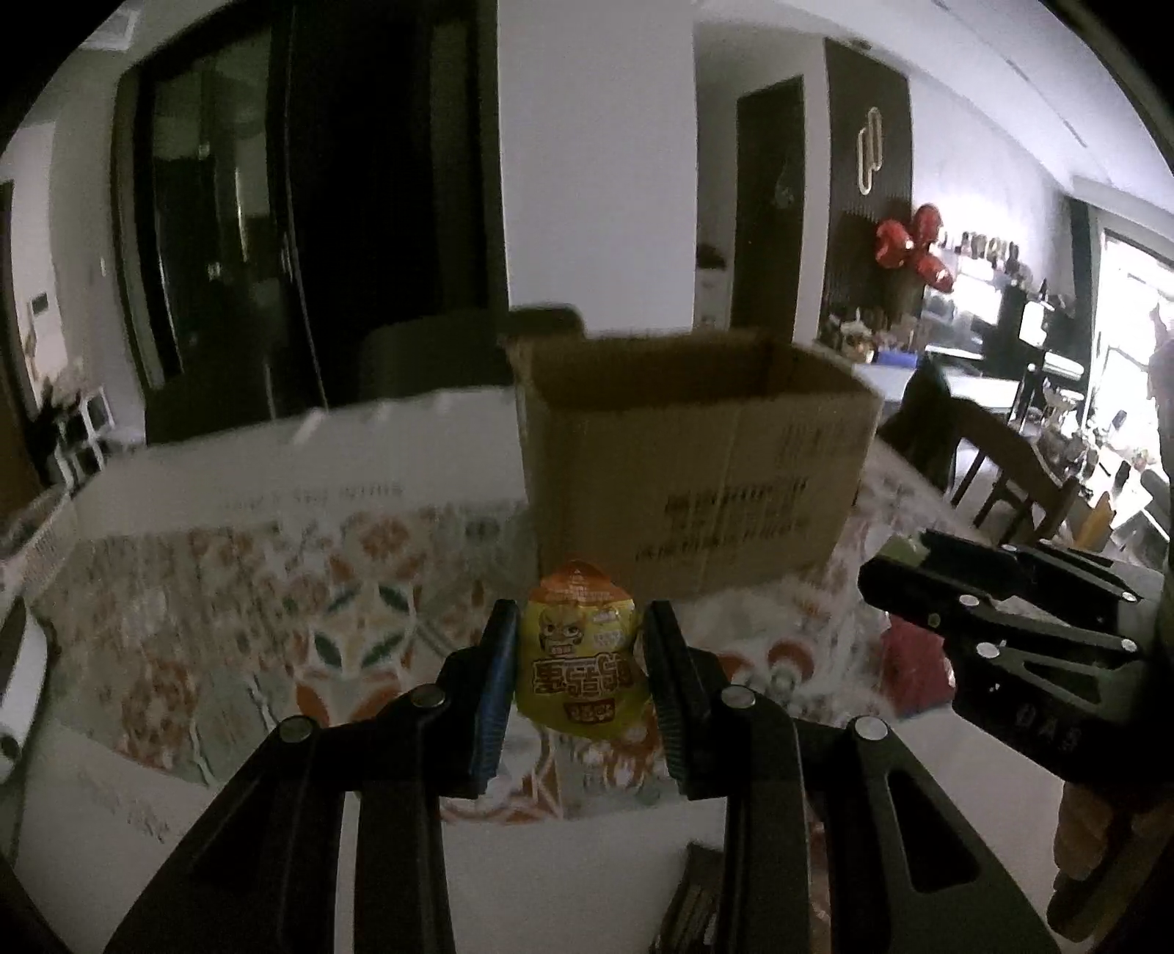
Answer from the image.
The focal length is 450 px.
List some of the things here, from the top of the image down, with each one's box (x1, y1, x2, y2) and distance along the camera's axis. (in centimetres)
red balloon: [875, 219, 915, 269], 174.7 cm
red balloon: [911, 251, 955, 294], 165.9 cm
white appliance: [694, 269, 732, 329], 311.6 cm
black chair: [359, 306, 583, 401], 64.9 cm
cardboard box: [511, 332, 881, 601], 23.7 cm

